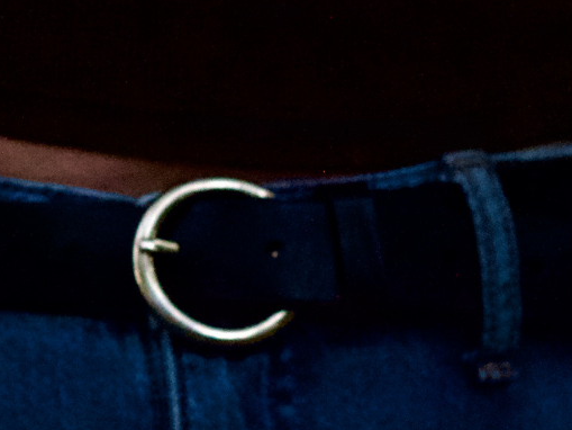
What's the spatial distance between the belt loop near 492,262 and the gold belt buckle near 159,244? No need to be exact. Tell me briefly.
Looks like 0.09 m.
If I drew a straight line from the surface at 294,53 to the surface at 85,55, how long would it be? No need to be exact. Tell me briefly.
Looks like 0.06 m.
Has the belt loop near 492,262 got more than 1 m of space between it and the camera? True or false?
False
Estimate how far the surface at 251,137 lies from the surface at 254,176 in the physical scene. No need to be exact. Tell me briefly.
About 0.01 m apart.
